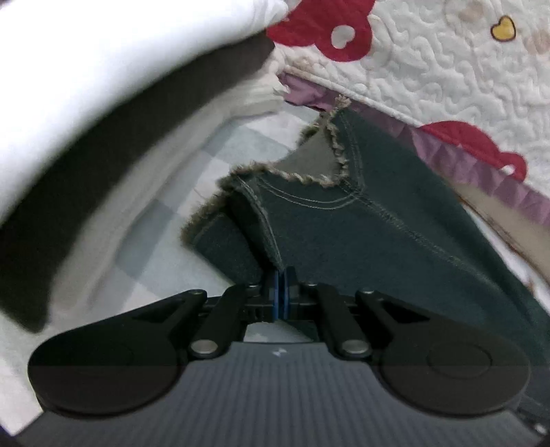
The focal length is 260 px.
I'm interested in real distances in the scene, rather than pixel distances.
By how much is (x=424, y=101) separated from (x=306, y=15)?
0.627 ft

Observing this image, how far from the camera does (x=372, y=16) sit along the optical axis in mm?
235

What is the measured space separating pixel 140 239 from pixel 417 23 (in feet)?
1.20

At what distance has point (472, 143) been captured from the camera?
269mm

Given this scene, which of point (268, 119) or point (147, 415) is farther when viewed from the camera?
point (268, 119)

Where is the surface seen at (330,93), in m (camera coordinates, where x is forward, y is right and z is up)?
(0.322, 0.072, 0.161)

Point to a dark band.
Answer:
(129, 132)

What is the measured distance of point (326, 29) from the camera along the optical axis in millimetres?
274

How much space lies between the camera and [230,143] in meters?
0.25

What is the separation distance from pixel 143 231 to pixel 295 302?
13.4 cm

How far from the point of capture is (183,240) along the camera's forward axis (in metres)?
0.18

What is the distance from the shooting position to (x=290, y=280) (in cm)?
11.8

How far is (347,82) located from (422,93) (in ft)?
0.33

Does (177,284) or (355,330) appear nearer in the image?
(355,330)

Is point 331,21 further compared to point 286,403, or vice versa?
point 331,21

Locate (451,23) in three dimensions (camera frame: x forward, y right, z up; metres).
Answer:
(0.189, 0.205, 0.222)

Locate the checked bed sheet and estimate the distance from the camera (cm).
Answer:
(164, 220), 18.8 cm

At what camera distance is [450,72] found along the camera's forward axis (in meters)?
0.23

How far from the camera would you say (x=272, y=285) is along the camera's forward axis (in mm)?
115
